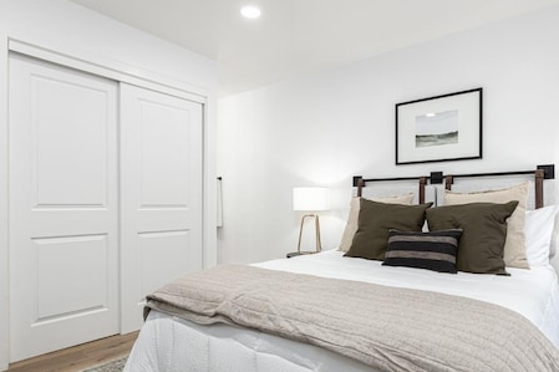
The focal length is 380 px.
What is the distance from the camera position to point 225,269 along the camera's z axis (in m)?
1.98

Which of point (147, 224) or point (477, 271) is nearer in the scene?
point (477, 271)

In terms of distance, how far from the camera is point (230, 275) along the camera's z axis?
1834mm

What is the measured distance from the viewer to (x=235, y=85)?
4.41 metres

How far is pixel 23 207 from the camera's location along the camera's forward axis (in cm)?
254

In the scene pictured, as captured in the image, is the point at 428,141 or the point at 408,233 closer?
the point at 408,233

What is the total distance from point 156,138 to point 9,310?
1.58m

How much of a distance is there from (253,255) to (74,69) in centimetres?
255

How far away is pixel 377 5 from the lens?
2646 mm

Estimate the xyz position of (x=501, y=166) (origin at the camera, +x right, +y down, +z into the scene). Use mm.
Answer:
(1630, -143, 2723)

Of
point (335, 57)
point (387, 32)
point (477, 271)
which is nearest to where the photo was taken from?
point (477, 271)

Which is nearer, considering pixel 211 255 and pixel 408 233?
pixel 408 233

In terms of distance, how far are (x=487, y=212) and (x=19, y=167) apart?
2916 mm

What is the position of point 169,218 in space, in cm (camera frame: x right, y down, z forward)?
(-94, 29, 333)

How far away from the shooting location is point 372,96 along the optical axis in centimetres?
350

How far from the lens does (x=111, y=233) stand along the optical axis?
2.96 m

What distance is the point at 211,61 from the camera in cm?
369

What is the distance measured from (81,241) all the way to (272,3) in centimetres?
215

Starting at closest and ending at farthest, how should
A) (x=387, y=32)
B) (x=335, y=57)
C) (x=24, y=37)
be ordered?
(x=24, y=37) → (x=387, y=32) → (x=335, y=57)

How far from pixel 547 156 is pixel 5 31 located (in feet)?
11.7

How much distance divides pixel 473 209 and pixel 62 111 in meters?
2.81

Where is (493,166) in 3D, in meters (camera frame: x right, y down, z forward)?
(1.59, -0.15, 2.76)

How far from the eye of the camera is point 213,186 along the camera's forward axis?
12.0ft
